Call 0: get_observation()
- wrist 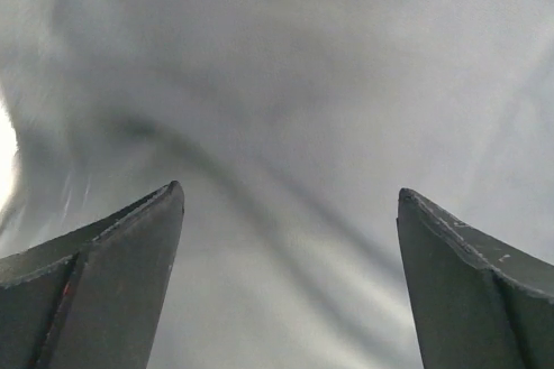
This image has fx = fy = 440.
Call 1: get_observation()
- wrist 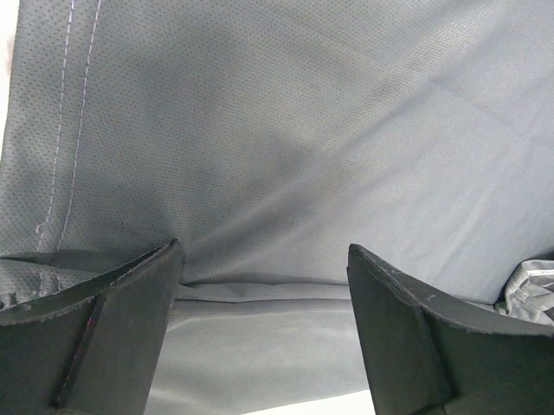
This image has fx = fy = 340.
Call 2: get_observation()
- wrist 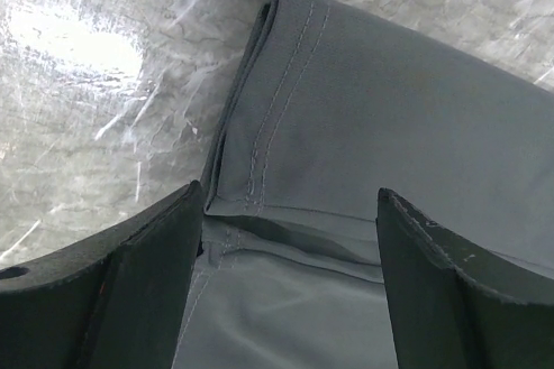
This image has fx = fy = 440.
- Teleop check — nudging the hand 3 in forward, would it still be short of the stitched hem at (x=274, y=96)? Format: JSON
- {"value": false}
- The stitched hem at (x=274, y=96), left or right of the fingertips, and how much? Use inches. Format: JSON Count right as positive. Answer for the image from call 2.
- {"right_in": -0.3}
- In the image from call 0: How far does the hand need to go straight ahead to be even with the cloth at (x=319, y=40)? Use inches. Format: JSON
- {"value_in": 2.7}
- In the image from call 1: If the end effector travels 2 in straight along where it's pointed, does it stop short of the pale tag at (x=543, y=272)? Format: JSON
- {"value": true}
